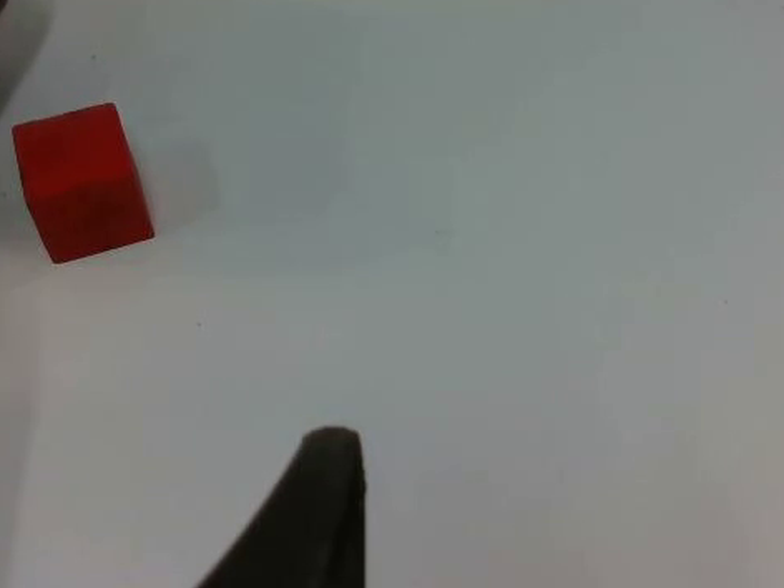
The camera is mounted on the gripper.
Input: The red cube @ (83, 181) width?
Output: Roughly 0.050 m.
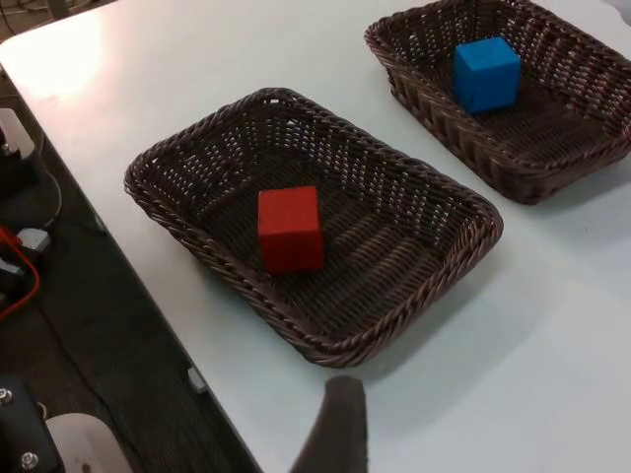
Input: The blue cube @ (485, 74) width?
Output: Roughly 0.066 m.
